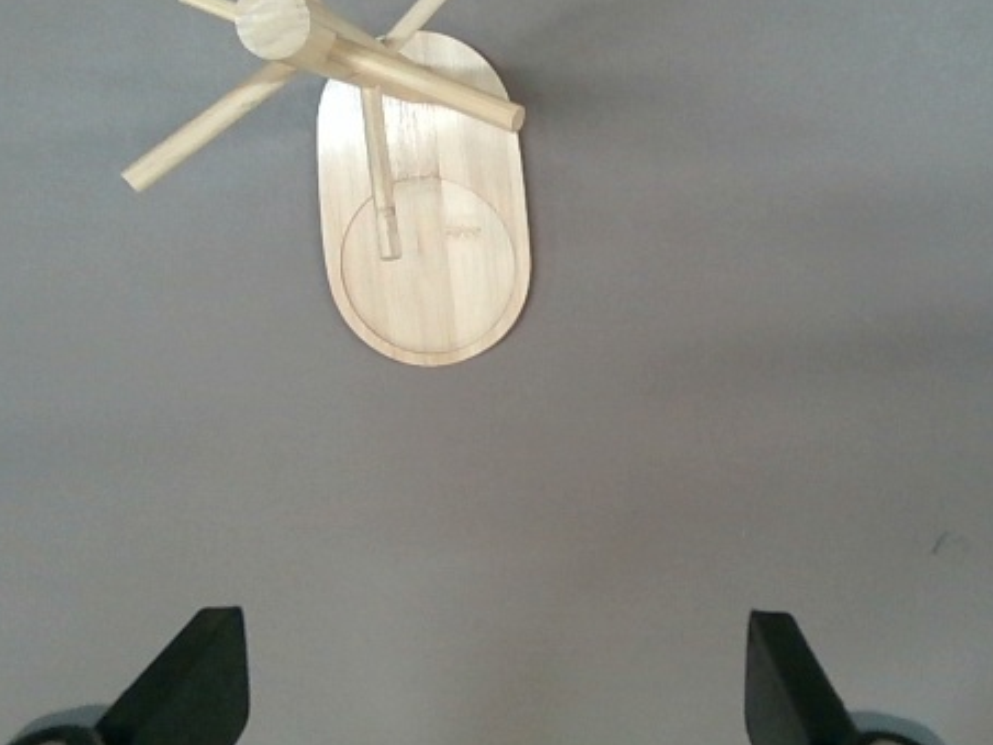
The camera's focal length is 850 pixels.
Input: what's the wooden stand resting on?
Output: a plain grey surface
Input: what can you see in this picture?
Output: a pale wooden stand with pegs and a rounded base, a grey surface, and two dark gripper fingers.
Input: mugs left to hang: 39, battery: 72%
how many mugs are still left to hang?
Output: there are 39 mugs left to hang.
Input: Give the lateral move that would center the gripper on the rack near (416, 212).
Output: 0.079 m left.
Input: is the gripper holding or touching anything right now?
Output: no, its jaws are open and there's nothing between them.
